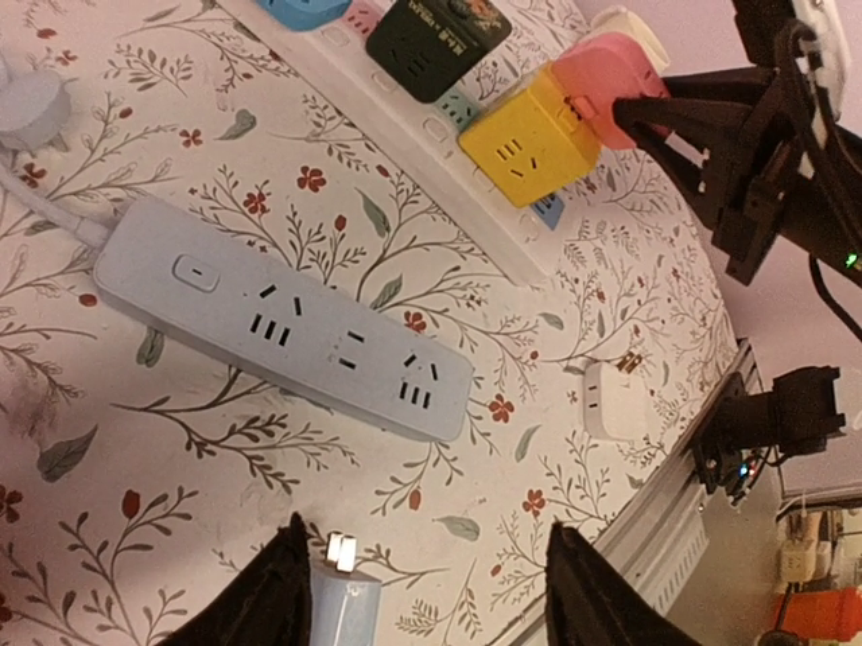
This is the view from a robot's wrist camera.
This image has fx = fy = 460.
The range from the camera to the small light-blue plug is 14.3cm.
The estimated width of the grey-blue power strip is 4.6cm.
The image puts the grey-blue power strip at a depth of 17.5cm.
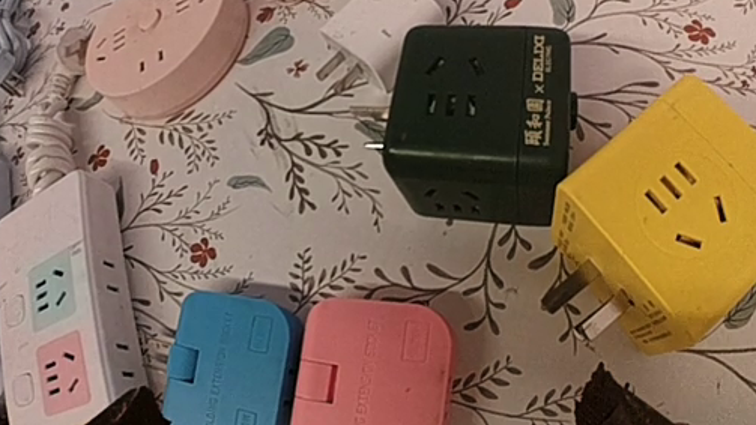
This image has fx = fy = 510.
The range from the camera to the yellow cube socket at x=678, y=214 is 11.8cm.
The estimated width of the dark green cube socket at x=478, y=120 is 5.7cm.
The image puts the dark green cube socket at x=478, y=120 at a depth of 14.9cm.
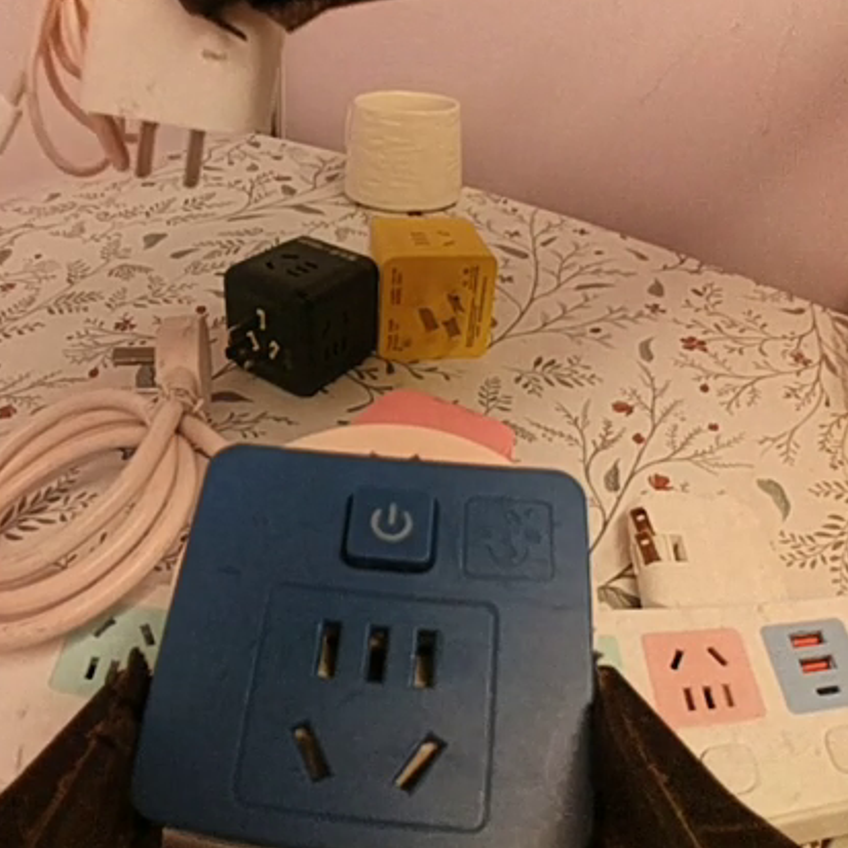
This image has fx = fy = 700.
The range from the camera to the white power strip is 16.2cm.
The estimated width of the yellow cube at x=430, y=282 is 6.0cm.
The image puts the socket at a depth of 8.4cm.
